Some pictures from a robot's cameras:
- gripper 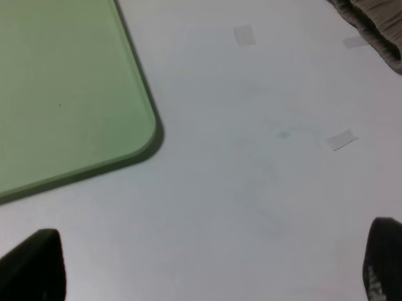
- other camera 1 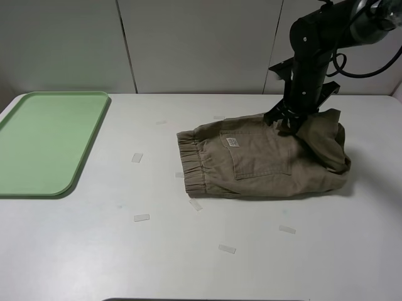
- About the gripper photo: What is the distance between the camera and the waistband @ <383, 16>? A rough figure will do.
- Approximately 17 inches.
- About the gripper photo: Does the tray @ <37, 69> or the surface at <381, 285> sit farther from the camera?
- The tray @ <37, 69> is further.
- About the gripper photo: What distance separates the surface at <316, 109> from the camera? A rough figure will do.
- The camera is 16 inches from the surface at <316, 109>.
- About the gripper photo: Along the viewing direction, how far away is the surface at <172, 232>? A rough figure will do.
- The surface at <172, 232> sits about 14 inches away.
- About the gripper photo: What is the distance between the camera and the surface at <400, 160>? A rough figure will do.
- About 15 inches.
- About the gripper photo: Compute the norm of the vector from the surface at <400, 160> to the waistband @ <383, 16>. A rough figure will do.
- Around 6 inches.
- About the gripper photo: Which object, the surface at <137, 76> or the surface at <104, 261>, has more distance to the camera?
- My answer is the surface at <137, 76>.
